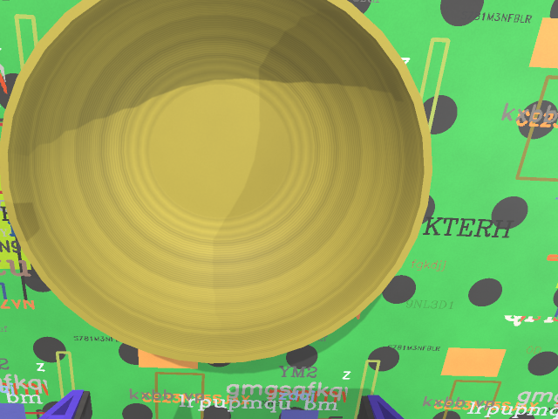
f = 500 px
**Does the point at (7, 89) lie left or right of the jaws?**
Left.

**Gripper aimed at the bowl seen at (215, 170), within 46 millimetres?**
Yes.

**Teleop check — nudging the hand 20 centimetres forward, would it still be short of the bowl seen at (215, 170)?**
No.

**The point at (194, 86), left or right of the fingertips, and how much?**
15 millimetres to the left.

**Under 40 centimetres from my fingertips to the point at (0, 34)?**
Yes.

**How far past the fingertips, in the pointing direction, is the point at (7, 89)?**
118 millimetres.

